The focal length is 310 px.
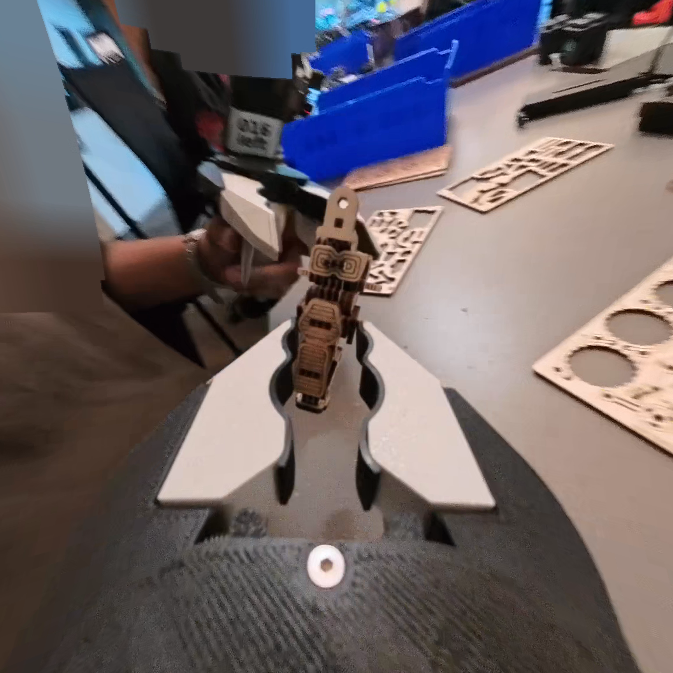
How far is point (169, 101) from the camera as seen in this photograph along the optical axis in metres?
0.988

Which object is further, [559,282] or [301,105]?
[301,105]

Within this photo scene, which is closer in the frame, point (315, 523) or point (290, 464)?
point (290, 464)

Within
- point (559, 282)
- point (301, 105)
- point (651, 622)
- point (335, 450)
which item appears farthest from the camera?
point (301, 105)

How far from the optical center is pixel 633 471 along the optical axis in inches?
6.16

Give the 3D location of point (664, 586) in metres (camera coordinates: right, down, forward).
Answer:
(0.132, 0.102, 0.126)

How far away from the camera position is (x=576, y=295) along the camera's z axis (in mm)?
243

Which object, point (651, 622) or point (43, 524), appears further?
point (43, 524)

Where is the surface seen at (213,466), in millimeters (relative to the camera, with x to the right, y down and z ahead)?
(-27, 29, 67)

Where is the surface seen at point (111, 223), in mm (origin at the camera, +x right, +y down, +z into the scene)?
(-2421, -1186, 3344)

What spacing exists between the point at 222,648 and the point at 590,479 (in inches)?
7.47

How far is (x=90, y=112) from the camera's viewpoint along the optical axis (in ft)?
11.518

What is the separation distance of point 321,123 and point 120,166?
14.445 ft

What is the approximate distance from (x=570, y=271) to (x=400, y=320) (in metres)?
0.139

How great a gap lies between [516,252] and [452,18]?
93.3 cm

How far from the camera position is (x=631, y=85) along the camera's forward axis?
441 millimetres

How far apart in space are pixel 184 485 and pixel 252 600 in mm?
29

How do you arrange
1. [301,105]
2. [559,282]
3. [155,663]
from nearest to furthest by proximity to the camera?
1. [155,663]
2. [559,282]
3. [301,105]

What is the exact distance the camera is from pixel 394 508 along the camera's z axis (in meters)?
0.069

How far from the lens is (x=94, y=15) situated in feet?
13.733

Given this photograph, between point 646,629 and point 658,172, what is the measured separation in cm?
38.1

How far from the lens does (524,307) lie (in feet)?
0.823

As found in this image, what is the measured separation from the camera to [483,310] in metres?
0.262
